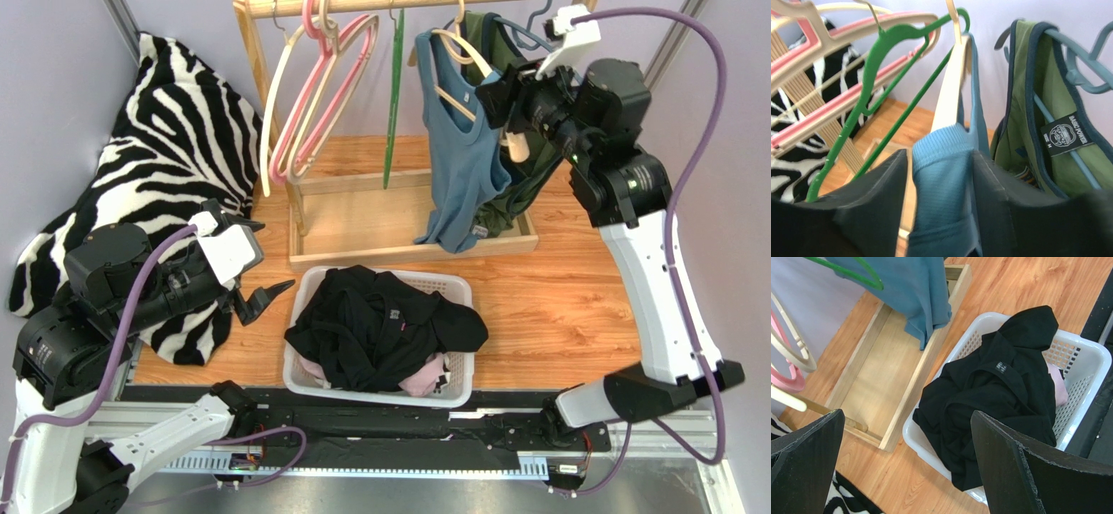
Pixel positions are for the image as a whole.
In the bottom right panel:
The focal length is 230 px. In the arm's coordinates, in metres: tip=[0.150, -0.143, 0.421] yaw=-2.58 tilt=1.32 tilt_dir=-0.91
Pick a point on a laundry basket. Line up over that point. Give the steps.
Laundry basket: at (1095, 351)
Spot straight below the gripper: (981, 471)
Error right in the picture ≈ 0.233 m
Error up in the picture ≈ 0.188 m
Picture right, in the arm's axes = (cos(yaw), sin(yaw)) = (cos(-2.58), sin(-2.58)) = (-0.846, -0.533)
Picture up, in the arm's axes = (-sin(yaw), cos(yaw)) = (0.533, -0.846)
Move = error right * picture right + error up * picture up = 0.233 * (-0.846, -0.533) + 0.188 * (0.533, -0.846) = (-0.097, -0.283) m
Target = tip + move = (0.150, -0.143) + (-0.097, -0.283) = (0.053, -0.426) m
Length of the move = sqrt((-0.097)^2 + (-0.283)^2) = 0.299 m
Lined up before the move (within 0.02 m)? 0.299 >= 0.02, so no
